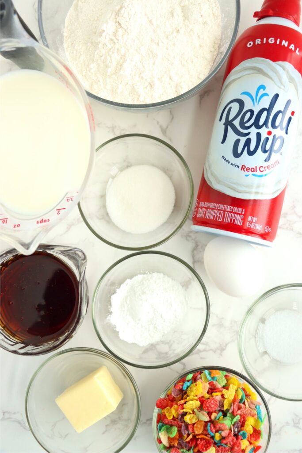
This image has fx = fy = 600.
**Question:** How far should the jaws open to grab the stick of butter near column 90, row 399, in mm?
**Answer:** 33

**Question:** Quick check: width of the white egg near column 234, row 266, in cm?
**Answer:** 3.9

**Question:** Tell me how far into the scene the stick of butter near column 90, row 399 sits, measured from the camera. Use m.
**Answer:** 0.450

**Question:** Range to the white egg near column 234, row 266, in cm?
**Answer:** 42.9

